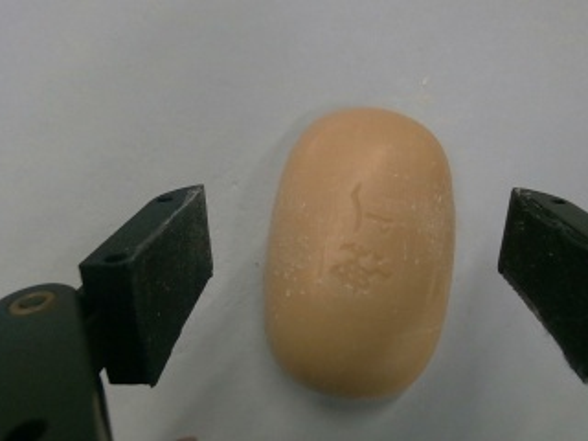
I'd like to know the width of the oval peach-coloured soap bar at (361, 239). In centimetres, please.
Approximately 5.8 centimetres.

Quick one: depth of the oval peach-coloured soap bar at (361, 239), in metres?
Approximately 0.116 metres.

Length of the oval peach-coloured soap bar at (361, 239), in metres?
Approximately 0.092 metres.

